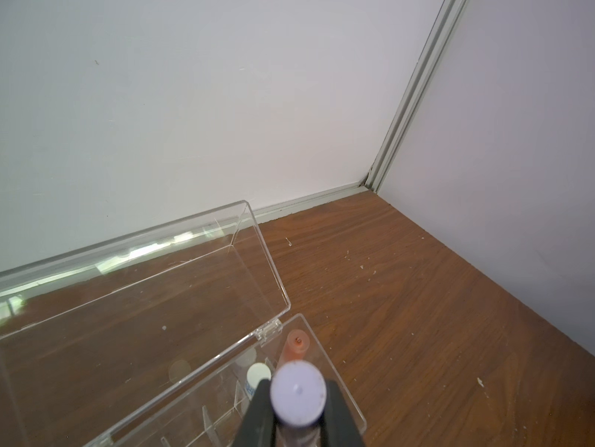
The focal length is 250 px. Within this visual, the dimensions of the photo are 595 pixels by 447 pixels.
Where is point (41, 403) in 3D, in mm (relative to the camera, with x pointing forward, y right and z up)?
(202, -221, -144)

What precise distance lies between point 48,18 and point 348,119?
392 millimetres

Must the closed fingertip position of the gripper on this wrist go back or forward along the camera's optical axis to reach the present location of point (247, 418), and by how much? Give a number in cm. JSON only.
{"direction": "back", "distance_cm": 2.3}

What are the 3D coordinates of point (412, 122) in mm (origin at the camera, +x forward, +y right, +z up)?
(560, 249, 201)

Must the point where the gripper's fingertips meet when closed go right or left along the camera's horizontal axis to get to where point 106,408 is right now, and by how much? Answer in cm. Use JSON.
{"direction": "left", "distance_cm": 16.8}

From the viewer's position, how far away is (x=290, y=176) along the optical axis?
46.3 centimetres

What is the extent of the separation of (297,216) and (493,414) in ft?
1.20

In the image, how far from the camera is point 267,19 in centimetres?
29.2

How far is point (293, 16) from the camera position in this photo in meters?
0.31

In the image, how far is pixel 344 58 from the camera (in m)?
0.39

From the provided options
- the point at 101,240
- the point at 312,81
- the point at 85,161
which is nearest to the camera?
the point at 85,161

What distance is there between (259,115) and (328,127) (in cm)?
14.6

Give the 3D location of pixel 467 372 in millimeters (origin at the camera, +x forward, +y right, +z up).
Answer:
(308, 215, -177)

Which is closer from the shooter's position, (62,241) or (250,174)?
(62,241)

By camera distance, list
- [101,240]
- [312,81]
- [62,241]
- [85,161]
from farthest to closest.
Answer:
[312,81] > [101,240] > [62,241] > [85,161]

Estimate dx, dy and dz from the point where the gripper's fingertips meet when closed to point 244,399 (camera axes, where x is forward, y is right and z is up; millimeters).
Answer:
(134, -49, -98)

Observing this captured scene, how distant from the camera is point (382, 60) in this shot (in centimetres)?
43.9

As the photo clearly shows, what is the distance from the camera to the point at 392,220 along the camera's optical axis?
540mm

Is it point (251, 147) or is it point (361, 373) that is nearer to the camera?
point (361, 373)

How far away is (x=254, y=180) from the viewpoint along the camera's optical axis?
0.42 m

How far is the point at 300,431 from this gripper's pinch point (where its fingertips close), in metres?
0.03

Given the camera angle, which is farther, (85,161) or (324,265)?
(324,265)

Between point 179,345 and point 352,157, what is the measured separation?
0.45 m

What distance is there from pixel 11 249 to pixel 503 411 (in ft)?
1.87

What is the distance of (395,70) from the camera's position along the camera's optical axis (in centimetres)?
47.2

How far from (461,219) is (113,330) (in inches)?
23.69

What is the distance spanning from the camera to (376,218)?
52.9 cm
